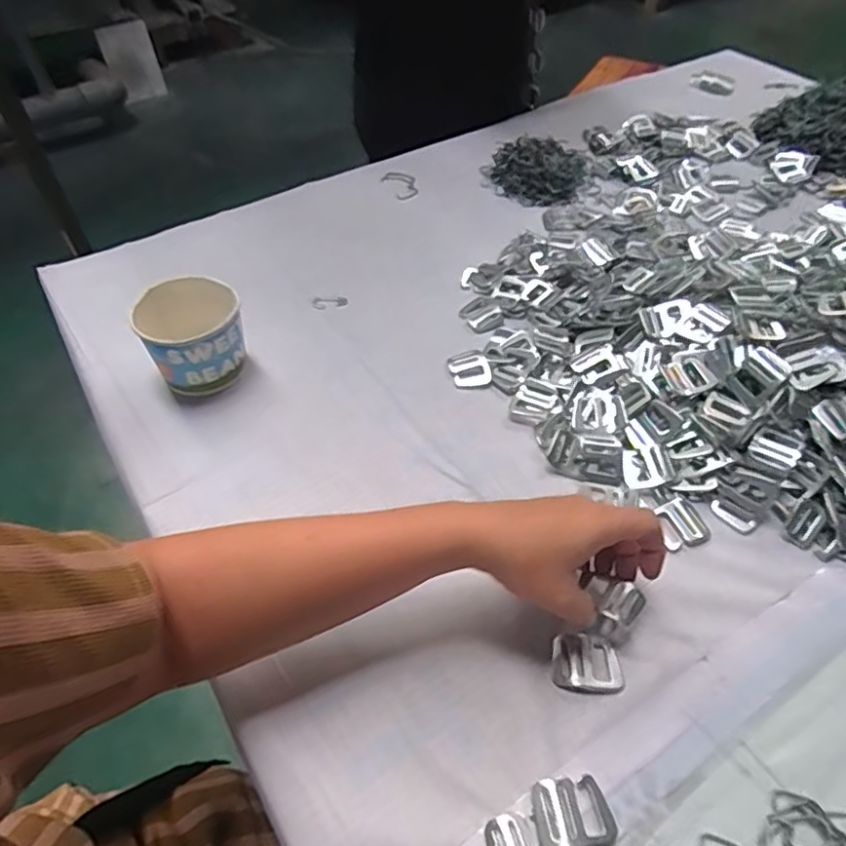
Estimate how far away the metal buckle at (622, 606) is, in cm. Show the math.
Opposite edges: (631, 581), (614, 622)
True size: about 3.0 cm
Apparent size = sqrt((631 - 614)^2 + (622 - 581)^2) = 44 px
Focal length: about 610 px
Depth = focal length * true size / apparent size = 610 * 3.0 / 44 = 41.6 cm
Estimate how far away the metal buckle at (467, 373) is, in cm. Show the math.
Opposite edges: (447, 370), (492, 370)
True size: about 4.3 cm
Apparent size = 492 - 447 = 45 px
Depth = focal length * true size / apparent size = 610 * 4.3 / 45 = 58.3 cm
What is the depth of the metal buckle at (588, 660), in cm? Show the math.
Opposite edges: (551, 664), (620, 664)
True size: about 4.6 cm
Apparent size = 620 - 551 = 69 px
Depth = focal length * true size / apparent size = 610 * 4.6 / 69 = 40.7 cm
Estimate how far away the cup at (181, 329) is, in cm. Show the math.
Opposite edges: (188, 276), (188, 397)
True size: about 11.4 cm
Apparent size = 397 - 276 = 121 px
Depth = focal length * true size / apparent size = 610 * 11.4 / 121 = 57.5 cm
